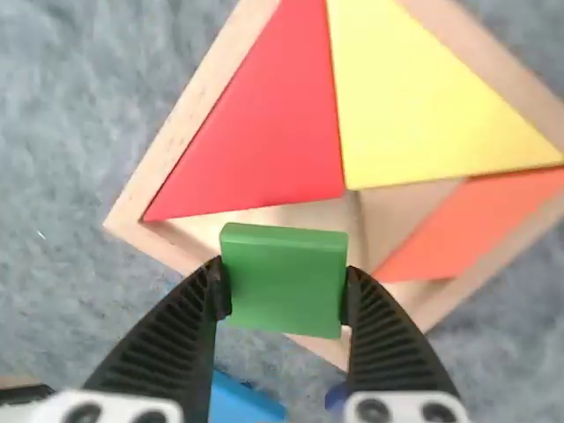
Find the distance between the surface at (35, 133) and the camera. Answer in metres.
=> roughly 0.136 metres
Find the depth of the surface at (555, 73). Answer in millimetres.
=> roughly 125 millimetres
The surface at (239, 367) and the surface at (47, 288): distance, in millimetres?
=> roughly 88 millimetres
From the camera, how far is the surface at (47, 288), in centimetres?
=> roughly 16.4 centimetres
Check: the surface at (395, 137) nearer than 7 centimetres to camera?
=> no
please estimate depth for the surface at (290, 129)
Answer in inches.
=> roughly 4.9 inches
